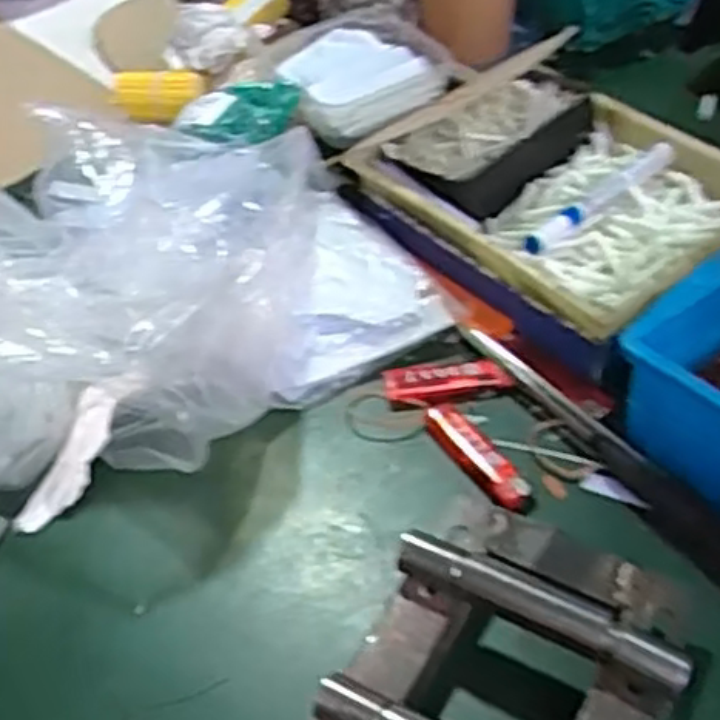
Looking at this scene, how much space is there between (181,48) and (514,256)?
44.3 cm

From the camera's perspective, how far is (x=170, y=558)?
565mm

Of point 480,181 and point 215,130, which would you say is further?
point 215,130

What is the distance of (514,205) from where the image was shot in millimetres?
698

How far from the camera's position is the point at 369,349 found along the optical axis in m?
0.665

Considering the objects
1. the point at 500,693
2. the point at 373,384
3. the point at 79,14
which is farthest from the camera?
the point at 79,14

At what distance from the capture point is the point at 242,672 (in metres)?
0.513

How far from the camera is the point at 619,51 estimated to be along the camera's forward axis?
0.980 m

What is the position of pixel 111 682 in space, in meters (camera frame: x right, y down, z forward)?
(-0.126, 0.164, 0.510)

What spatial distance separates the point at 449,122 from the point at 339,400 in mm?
214

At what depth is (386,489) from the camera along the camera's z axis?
0.590m

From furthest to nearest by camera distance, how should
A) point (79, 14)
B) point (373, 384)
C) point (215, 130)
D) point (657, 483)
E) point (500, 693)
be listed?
point (79, 14) > point (215, 130) > point (373, 384) > point (657, 483) > point (500, 693)

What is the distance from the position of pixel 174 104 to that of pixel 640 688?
634 mm

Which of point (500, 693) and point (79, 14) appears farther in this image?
point (79, 14)

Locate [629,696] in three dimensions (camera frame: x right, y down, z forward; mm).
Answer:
(123, 154, 461)

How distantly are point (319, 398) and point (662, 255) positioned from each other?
234 mm

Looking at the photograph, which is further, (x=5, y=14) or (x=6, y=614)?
(x=5, y=14)

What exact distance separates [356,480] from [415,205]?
0.666ft

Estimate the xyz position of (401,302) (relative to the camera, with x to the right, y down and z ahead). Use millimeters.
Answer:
(28, -38, 673)

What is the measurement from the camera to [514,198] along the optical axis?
705 millimetres

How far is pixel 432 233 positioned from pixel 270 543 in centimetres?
24.9

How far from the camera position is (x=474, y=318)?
676mm

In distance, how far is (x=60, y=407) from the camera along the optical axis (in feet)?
2.035
